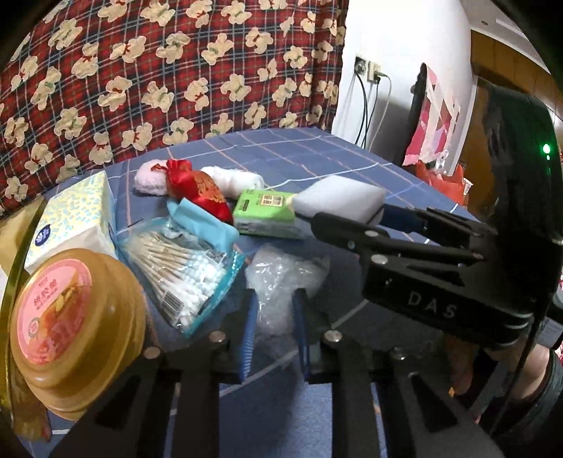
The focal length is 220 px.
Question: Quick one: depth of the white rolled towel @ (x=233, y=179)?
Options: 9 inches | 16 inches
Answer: 9 inches

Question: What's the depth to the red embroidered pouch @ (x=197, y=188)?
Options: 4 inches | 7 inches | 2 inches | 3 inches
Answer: 7 inches

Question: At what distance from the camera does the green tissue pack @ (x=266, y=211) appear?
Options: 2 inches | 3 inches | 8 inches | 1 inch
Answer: 8 inches

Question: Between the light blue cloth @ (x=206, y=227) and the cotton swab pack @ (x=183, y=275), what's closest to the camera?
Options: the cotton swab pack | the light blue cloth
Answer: the cotton swab pack

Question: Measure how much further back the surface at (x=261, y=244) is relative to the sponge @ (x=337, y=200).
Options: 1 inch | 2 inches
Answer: 2 inches

